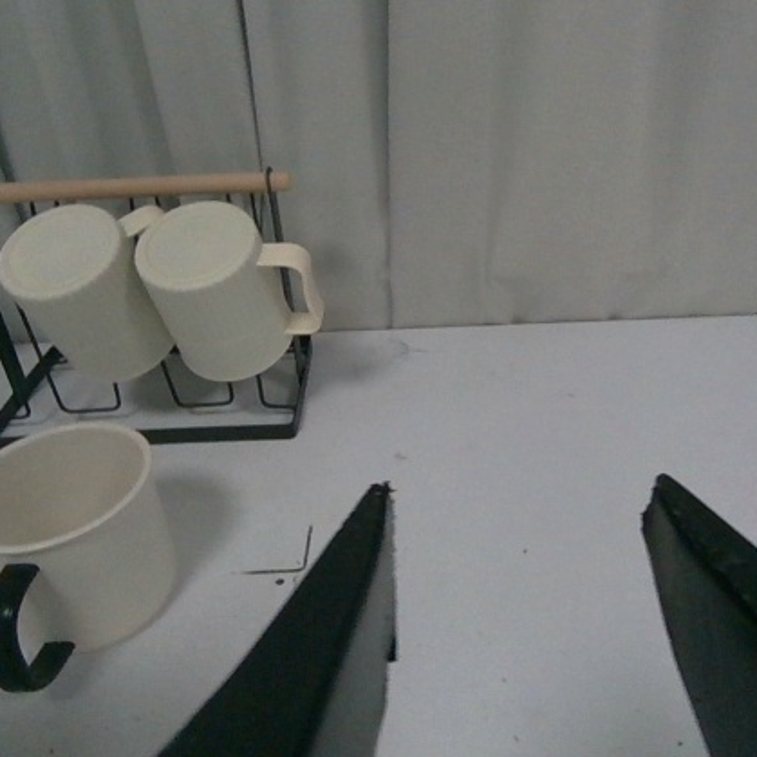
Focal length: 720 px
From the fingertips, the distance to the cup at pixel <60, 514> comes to 387mm.
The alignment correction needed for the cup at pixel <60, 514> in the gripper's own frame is 220mm to the left and 225mm down.
